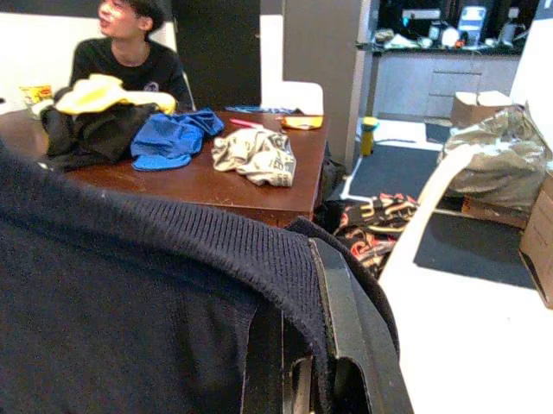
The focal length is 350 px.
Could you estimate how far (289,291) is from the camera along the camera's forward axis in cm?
7.3

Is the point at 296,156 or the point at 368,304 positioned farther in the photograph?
the point at 296,156

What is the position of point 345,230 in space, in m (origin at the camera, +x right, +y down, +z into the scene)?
(0.156, 0.061, 0.798)

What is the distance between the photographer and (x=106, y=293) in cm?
11.1

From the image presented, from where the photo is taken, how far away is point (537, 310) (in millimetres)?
1211

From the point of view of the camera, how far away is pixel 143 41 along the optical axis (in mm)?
1164

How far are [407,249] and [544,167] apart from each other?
1284 mm

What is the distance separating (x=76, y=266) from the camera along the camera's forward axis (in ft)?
0.365

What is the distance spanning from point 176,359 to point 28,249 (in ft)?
0.195

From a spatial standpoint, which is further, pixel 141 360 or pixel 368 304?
pixel 141 360

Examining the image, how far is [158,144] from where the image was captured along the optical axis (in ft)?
2.498

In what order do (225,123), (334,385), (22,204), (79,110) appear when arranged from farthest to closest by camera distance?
(225,123) > (79,110) > (22,204) > (334,385)

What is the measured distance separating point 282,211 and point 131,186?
289 millimetres

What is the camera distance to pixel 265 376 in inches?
2.54

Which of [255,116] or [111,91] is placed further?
[255,116]

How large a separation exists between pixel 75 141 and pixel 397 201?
0.687 m

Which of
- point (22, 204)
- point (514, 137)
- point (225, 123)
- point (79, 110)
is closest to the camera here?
point (22, 204)

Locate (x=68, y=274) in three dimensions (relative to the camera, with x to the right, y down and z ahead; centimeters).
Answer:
(-6.7, 2.3, 11.3)

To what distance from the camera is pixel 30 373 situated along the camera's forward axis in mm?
126

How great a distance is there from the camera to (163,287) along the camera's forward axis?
0.341ft

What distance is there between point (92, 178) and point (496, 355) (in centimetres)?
122.1

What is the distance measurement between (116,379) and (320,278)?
0.086m

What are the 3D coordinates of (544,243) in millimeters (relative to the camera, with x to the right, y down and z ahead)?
(996, 147, 1294)
